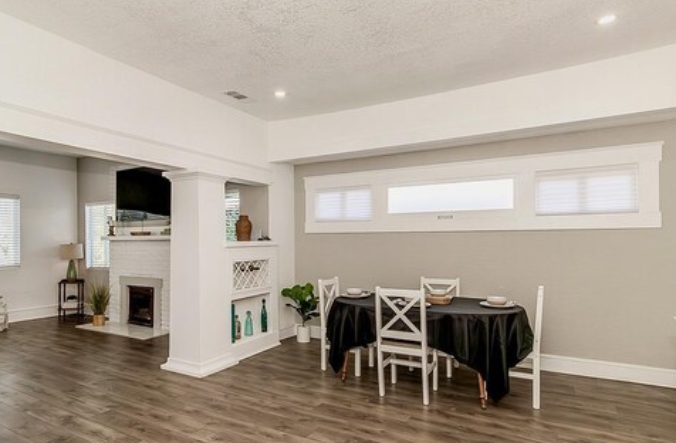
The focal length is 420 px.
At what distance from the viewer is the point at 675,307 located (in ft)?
13.1

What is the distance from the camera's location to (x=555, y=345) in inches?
172

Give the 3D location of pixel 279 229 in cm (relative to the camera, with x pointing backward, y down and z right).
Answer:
(-549, 11, -79)

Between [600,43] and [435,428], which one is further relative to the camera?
[600,43]

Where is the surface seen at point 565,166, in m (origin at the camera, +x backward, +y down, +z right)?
(-4.38, -0.52, 2.20)

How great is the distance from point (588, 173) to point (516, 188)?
24.6 inches

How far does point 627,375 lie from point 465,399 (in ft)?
5.49

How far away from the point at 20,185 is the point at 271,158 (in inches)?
190

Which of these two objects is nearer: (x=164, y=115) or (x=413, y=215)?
(x=164, y=115)

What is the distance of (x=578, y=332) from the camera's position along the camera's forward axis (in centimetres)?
429

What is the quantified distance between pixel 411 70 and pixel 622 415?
3.22m

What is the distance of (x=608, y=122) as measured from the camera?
408 cm

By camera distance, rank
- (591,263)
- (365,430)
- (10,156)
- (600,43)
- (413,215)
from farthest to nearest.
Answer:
(10,156) → (413,215) → (591,263) → (600,43) → (365,430)

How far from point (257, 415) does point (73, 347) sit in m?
3.34

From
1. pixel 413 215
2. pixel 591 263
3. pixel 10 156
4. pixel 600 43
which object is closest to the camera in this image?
pixel 600 43

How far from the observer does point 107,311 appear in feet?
22.2

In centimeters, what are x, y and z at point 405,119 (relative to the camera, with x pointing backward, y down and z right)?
(-466, -107, 70)

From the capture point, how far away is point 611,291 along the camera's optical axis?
4.19 m

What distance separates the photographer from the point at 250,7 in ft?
9.03

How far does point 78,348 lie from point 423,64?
16.7 feet

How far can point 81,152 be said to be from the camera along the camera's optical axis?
3.26 metres

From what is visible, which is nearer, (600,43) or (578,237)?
(600,43)

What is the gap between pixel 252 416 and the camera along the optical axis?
10.2 feet
